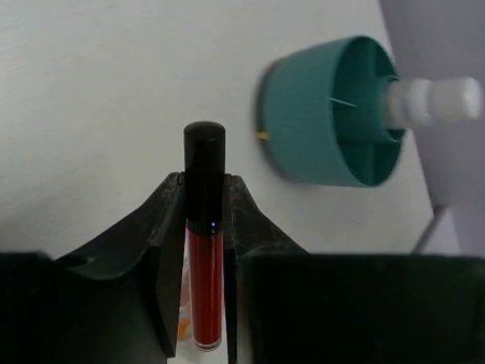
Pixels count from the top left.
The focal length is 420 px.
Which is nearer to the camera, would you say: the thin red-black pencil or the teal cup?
thin red-black pencil
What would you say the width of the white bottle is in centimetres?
3.6
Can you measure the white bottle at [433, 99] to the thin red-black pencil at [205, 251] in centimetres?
28.0
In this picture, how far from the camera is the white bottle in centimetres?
35.0
